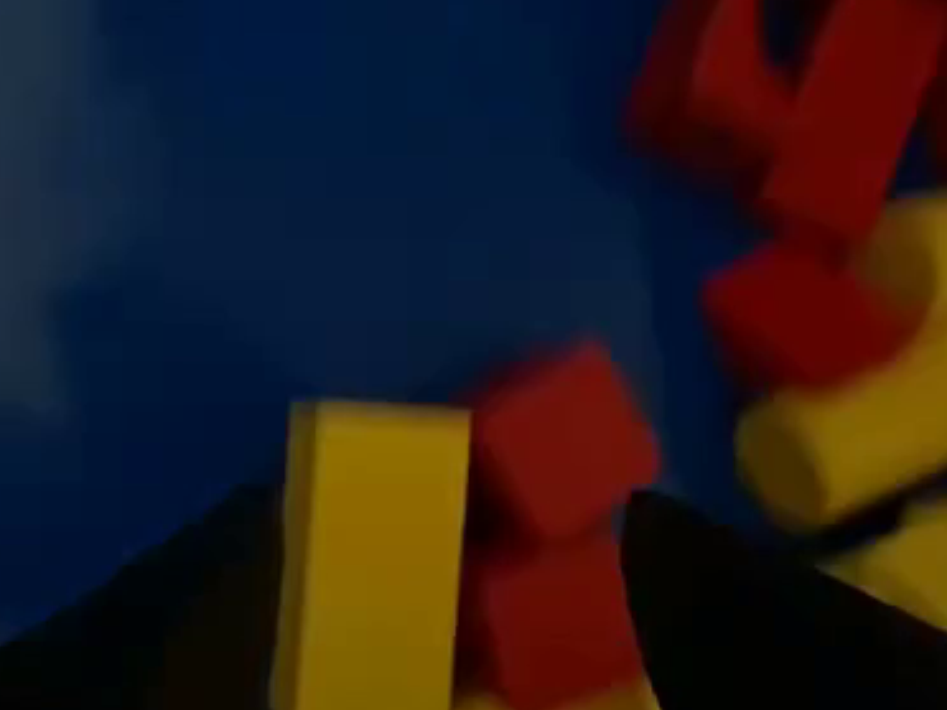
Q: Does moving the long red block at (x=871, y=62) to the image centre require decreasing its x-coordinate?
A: yes
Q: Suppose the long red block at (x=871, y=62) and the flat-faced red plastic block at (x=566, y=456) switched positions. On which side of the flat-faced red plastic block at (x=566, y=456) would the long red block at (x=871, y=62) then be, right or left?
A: left
